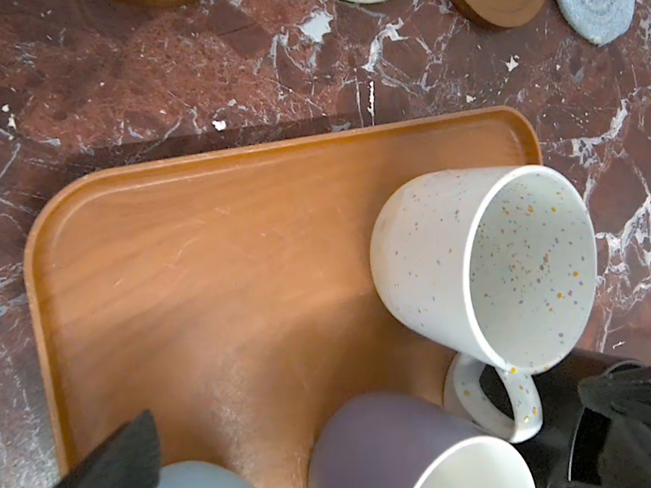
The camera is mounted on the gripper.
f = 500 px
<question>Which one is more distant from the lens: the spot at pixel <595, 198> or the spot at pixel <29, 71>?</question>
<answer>the spot at pixel <595, 198></answer>
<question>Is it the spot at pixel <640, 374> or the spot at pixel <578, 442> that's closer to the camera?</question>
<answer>the spot at pixel <640, 374></answer>
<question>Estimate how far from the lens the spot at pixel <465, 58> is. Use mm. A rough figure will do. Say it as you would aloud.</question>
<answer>three hundred twenty-four millimetres</answer>
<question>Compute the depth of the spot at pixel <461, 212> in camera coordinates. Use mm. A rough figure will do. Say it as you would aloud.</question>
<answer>two hundred twenty-one millimetres</answer>
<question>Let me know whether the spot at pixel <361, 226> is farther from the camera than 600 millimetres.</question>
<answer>nope</answer>
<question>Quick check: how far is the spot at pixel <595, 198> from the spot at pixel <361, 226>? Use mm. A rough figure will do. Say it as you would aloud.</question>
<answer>two hundred twenty-five millimetres</answer>
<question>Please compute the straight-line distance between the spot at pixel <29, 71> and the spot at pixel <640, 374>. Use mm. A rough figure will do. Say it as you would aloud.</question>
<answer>two hundred eighty-four millimetres</answer>
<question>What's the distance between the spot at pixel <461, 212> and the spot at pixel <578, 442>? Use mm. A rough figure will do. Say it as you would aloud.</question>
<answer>one hundred nineteen millimetres</answer>
